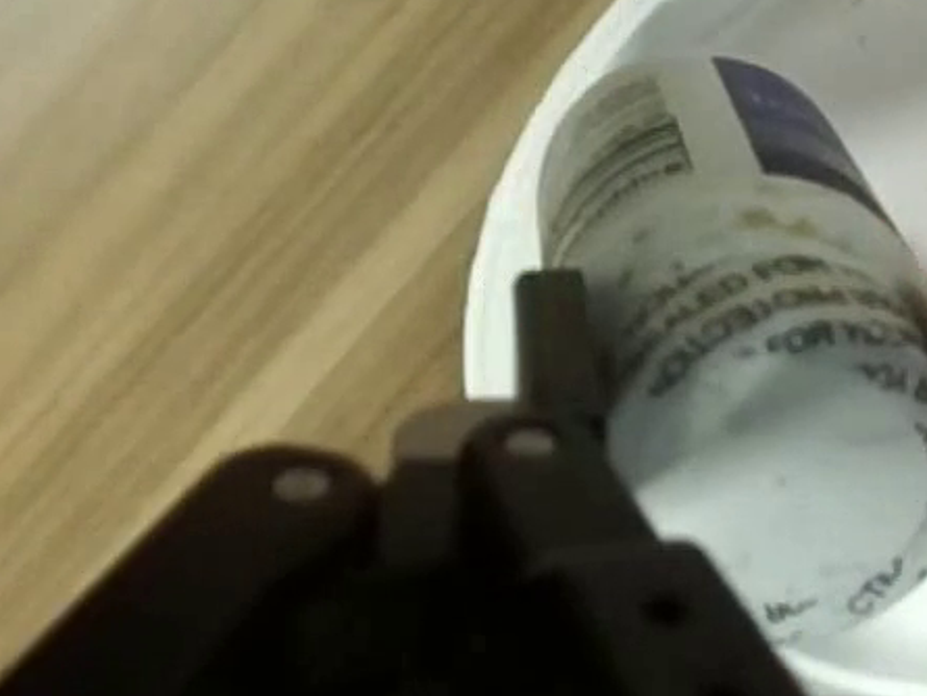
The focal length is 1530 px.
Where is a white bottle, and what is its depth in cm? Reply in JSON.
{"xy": [786, 426], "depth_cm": 15.8}
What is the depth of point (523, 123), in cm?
28.3
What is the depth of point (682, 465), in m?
0.160
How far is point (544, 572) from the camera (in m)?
0.102
